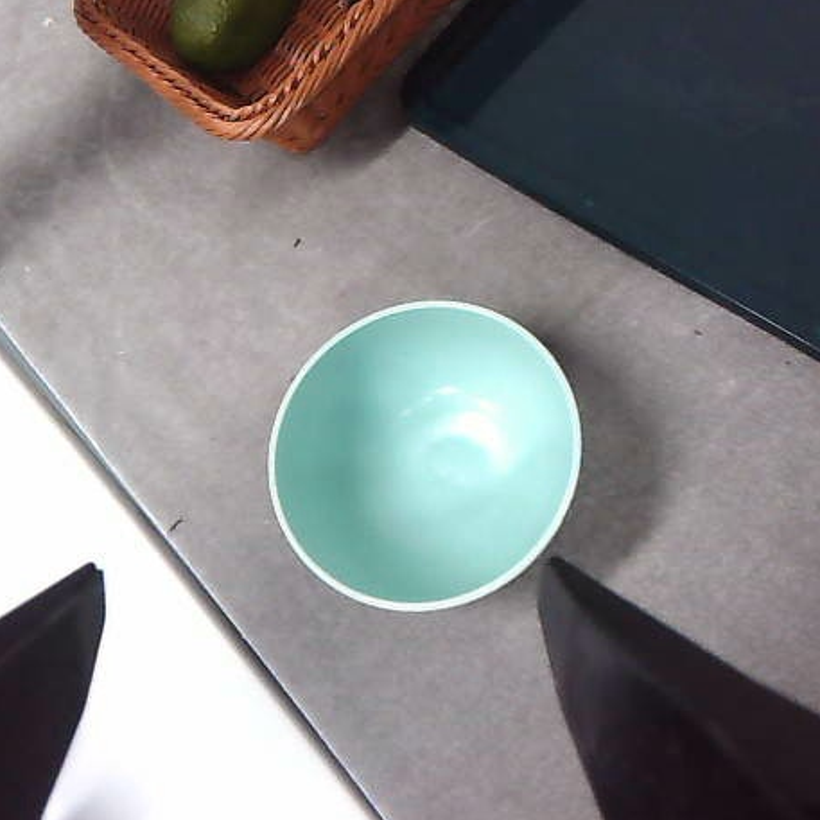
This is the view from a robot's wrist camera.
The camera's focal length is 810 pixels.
Are my fingertips within 1000 millimetres of the avocado? -> yes
Is the teal bowl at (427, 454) found on the right side of the jaws from the camera's view? -> yes
Depth estimate for the teal bowl, please. (in mm) A rough figure will do. -> Maybe 357 millimetres.
